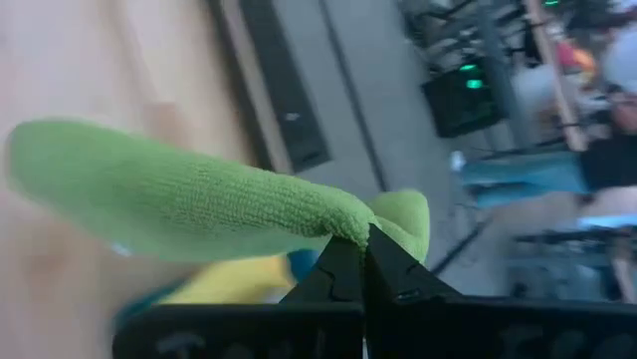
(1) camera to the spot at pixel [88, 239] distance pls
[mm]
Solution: 267 mm
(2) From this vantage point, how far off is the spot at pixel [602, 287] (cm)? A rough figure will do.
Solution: 277 cm
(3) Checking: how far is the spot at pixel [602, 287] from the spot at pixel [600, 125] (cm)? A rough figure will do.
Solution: 153 cm
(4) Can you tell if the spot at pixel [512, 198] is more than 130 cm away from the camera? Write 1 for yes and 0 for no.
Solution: 1
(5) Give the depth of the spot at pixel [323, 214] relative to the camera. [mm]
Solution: 98 mm
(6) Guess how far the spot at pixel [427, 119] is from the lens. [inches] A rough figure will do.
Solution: 102 in
